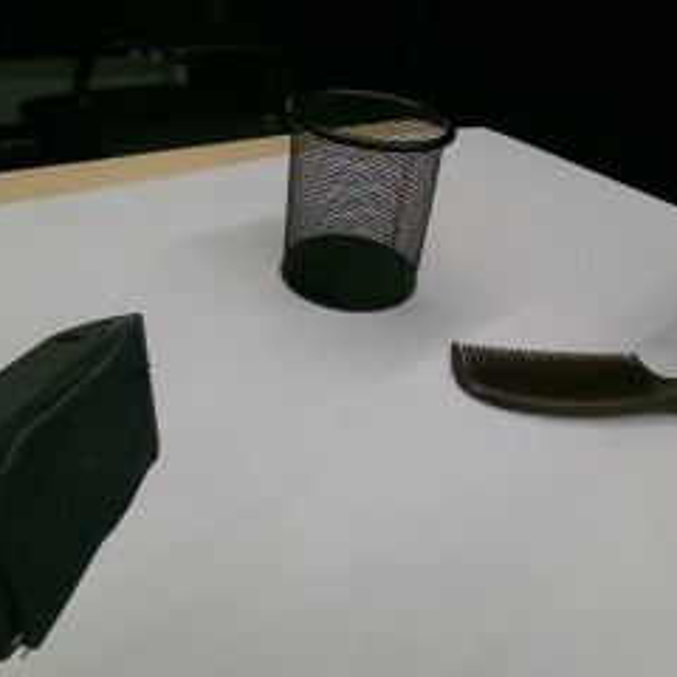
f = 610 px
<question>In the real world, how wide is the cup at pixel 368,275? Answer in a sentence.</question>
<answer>The real-world width of the cup at pixel 368,275 is close to 3.0 inches.</answer>
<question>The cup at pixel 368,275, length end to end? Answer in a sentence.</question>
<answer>Measured end to end, the cup at pixel 368,275 is approximately 5.0 inches.</answer>
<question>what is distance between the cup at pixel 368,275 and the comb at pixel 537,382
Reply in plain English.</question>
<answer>Straight-line distance, the cup at pixel 368,275 to the comb at pixel 537,382: 4.2 inches.</answer>
